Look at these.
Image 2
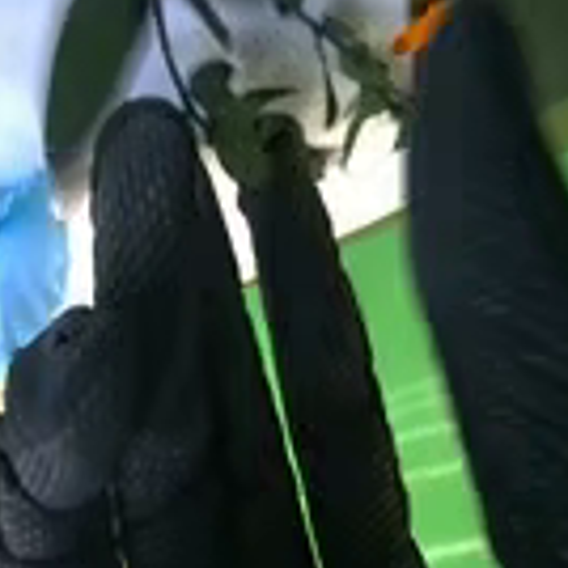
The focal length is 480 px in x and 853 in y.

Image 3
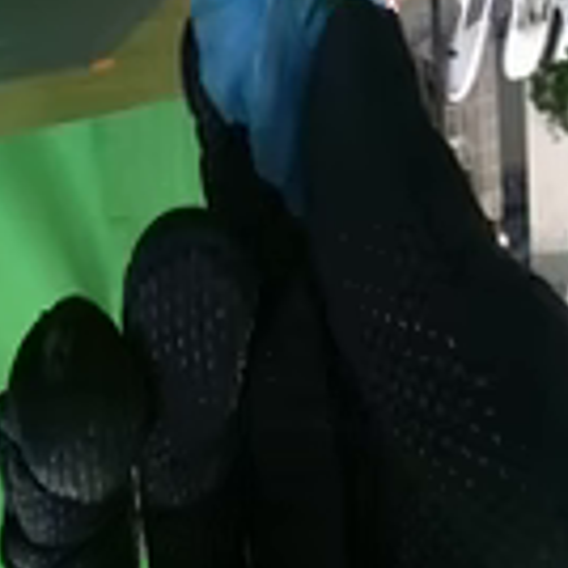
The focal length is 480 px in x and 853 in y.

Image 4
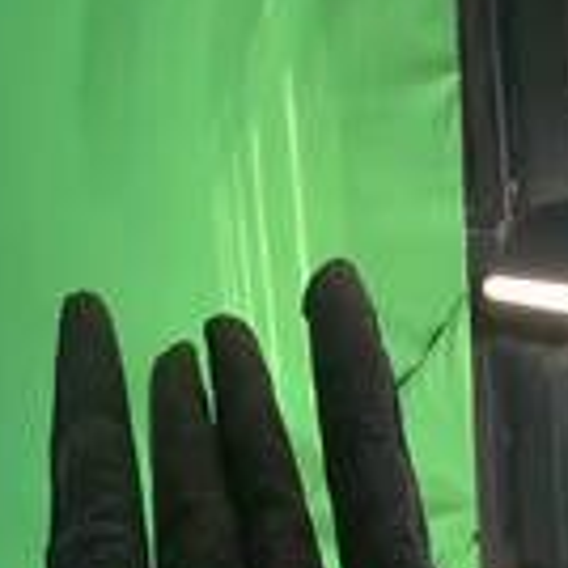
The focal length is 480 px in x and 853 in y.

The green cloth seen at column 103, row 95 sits 123 centimeters from the camera.
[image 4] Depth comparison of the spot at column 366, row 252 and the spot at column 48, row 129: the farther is the spot at column 366, row 252.
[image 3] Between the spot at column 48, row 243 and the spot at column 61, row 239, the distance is 3 centimeters.
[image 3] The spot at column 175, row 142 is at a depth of 132 centimeters.
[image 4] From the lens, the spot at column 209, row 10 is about 130 centimeters away.
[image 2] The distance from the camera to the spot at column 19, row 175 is 12 centimeters.
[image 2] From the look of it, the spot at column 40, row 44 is 8 centimeters from the camera.
